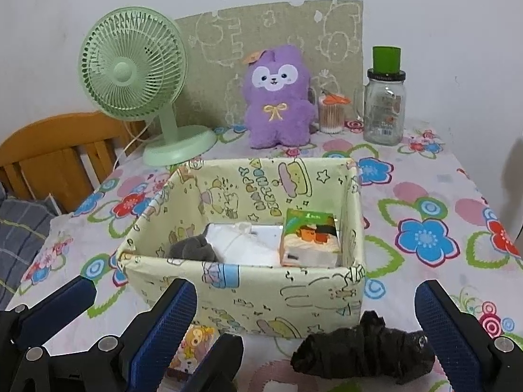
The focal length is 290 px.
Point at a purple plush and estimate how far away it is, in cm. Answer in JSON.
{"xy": [279, 101], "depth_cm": 52.5}
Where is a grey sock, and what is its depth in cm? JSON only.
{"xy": [191, 250], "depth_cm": 23.7}
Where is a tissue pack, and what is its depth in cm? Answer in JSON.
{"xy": [310, 238], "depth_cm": 27.2}
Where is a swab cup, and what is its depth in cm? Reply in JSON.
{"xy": [331, 113], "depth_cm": 57.5}
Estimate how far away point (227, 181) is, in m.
0.321
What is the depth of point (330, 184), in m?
0.311
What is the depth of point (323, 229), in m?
0.291
